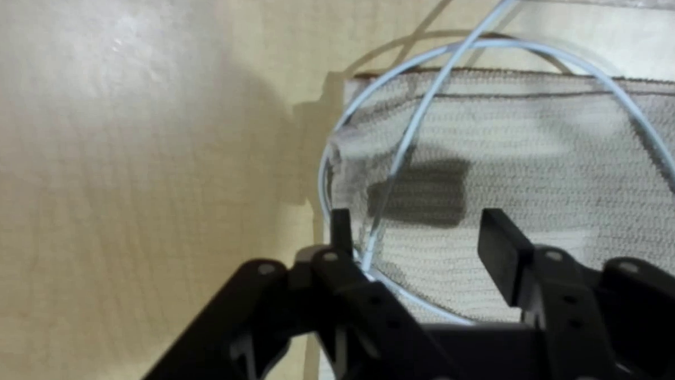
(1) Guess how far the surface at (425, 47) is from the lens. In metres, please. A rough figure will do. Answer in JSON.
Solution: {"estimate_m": 0.18}
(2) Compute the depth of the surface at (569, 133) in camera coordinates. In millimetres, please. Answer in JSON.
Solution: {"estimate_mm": 176}
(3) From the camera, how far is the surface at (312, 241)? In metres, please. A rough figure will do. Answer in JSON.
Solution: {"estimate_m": 0.22}
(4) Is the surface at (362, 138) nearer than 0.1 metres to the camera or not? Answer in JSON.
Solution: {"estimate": false}
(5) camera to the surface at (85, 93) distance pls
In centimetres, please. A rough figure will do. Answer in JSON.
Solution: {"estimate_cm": 20}
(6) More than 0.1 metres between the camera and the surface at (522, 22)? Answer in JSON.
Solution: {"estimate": true}
